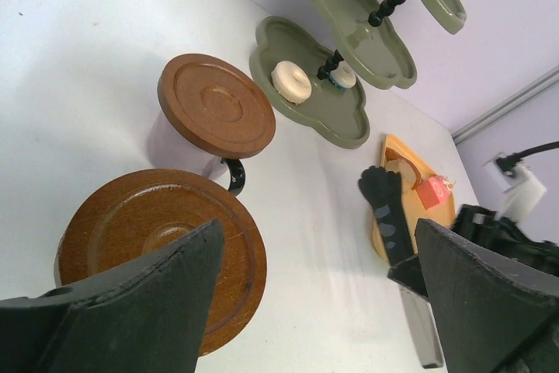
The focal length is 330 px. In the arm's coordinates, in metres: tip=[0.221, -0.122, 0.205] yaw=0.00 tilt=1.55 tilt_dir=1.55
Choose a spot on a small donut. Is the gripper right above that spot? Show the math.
Small donut: at (293, 85)
Going straight down, the gripper lands at: (233, 282)
Gap right in the picture ≈ 0.080 m
Gap up in the picture ≈ 0.357 m
Picture right, in the arm's axes = (cos(yaw), sin(yaw)) = (cos(0.00), sin(0.00)) = (1.000, 0.000)
Picture up, in the arm's axes = (-sin(yaw), cos(yaw)) = (0.000, 1.000)
Move = gap right · picture right + gap up · picture up = 0.080 · (1.000, 0.000) + 0.357 · (0.000, 1.000) = (0.080, 0.357) m
Target = tip + move = (0.221, -0.122) + (0.080, 0.357) = (0.301, 0.235) m
Length of the move = √(0.080² + 0.357²) = 0.366 m
Lined up (within 0.02 m)? 0.366 ≥ 0.02, so no
